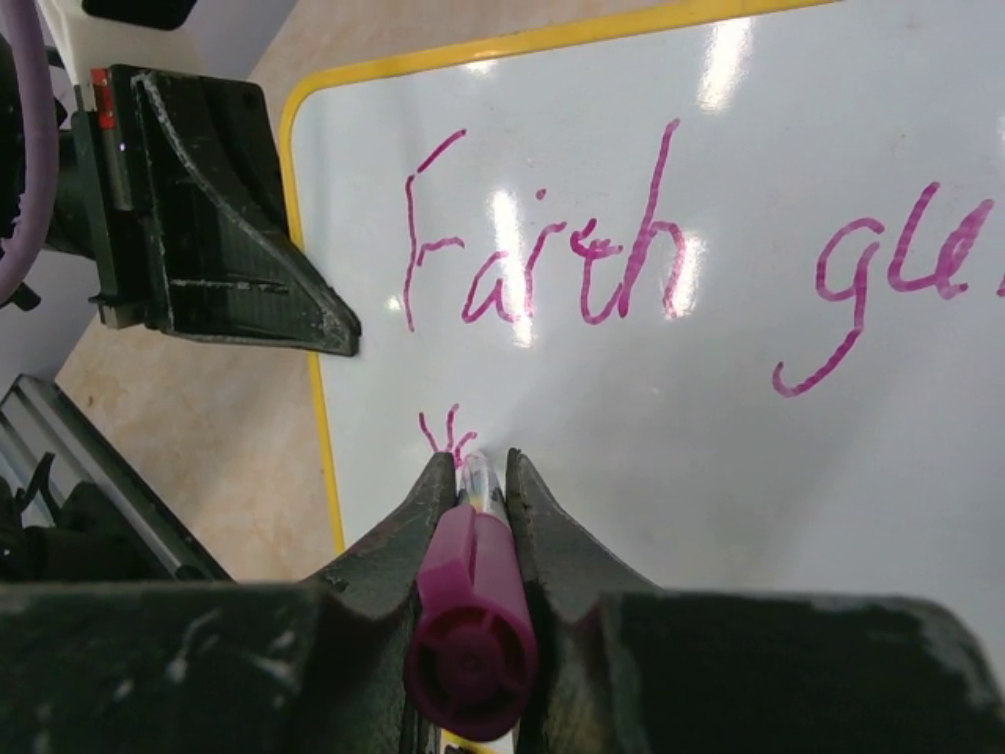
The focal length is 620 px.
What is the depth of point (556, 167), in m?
0.178
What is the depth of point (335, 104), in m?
0.212
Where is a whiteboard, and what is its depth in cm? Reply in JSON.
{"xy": [688, 266], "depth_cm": 16.5}
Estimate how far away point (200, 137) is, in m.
0.228
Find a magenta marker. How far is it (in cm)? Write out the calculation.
Position in the image: (473, 652)
Edge pixels: (418, 589), (525, 604)
Span in the image = sqrt((525 - 418)^2 + (604 - 589)^2) = 108 px
Physical span ≈ 1.3 cm
Depth = focal length * physical span / span in the image = 620 * 1.3 / 108 = 7.5 cm
